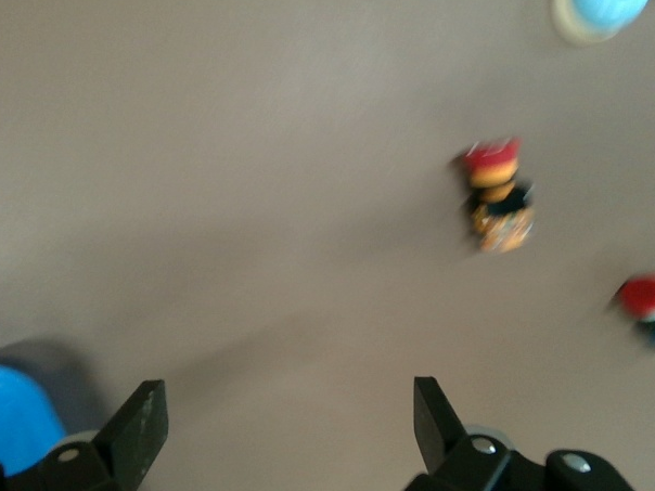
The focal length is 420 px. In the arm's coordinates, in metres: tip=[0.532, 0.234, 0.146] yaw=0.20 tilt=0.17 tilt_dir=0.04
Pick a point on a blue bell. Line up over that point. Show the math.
Blue bell: at (595, 3)
Going straight down, the gripper lands at: (268, 285)
Error right in the picture ≈ 0.240 m
Error up in the picture ≈ 0.200 m
Picture right, in the arm's axes = (cos(yaw), sin(yaw)) = (cos(0.20), sin(0.20)) = (0.980, 0.199)
Picture up, in the arm's axes = (-sin(yaw), cos(yaw)) = (-0.199, 0.980)
Move = error right × picture right + error up × picture up = 0.240 × (0.980, 0.199) + 0.200 × (-0.199, 0.980) = (0.195, 0.244) m
Goal = tip + move = (0.532, 0.234) + (0.195, 0.244) = (0.727, 0.478) m
Distance to move = √(0.195² + 0.244²) = 0.312 m
Already lined up (within 0.02 m)? 0.312 ≥ 0.02, so no
